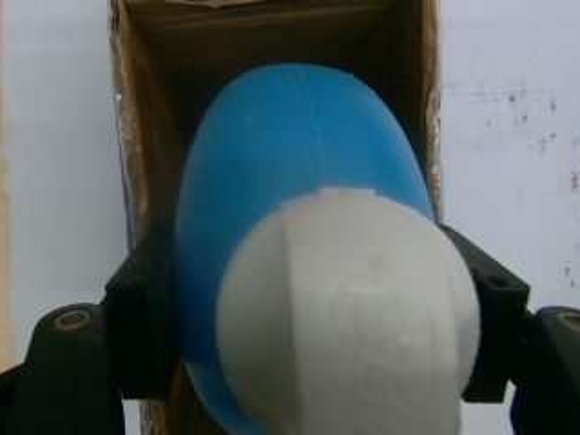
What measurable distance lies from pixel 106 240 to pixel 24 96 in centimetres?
12.0

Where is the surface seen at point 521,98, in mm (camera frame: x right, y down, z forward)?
(171, -88, 305)

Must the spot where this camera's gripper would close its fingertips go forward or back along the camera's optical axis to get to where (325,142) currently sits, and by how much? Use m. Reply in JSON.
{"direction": "back", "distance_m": 0.037}

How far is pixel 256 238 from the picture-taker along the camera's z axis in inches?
2.47

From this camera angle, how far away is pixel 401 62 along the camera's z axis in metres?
0.142

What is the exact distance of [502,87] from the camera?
0.995 feet

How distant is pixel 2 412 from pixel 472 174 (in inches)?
12.17

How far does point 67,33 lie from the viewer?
27.2cm

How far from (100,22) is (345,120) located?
0.889 ft

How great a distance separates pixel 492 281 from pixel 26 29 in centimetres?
33.4

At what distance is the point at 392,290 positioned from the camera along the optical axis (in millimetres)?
54

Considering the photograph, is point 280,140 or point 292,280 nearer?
point 292,280

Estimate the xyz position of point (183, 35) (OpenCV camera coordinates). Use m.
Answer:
(-0.039, -0.068, 0.143)

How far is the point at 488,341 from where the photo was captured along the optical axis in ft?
0.254

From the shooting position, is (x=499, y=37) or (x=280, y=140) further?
(x=499, y=37)

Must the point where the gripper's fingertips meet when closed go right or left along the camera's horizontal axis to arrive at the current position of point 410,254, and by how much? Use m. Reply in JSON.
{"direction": "right", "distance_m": 0.017}

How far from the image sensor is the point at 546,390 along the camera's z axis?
6.5 cm

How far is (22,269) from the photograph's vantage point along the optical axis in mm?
277

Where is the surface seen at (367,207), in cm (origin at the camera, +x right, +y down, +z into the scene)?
(1.2, -0.2, 6.5)

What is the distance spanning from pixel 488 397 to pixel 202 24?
0.453ft

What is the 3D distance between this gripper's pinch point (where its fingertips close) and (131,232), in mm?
51

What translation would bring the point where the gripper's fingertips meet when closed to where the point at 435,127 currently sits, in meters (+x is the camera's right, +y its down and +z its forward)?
(0.045, -0.036, 0.013)

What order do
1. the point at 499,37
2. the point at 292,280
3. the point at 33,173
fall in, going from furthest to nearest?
the point at 499,37, the point at 33,173, the point at 292,280

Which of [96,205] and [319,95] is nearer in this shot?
[319,95]

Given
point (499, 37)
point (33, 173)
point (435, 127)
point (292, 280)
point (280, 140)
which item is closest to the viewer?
point (292, 280)

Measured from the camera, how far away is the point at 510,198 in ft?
1.005

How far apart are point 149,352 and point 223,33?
0.122 meters
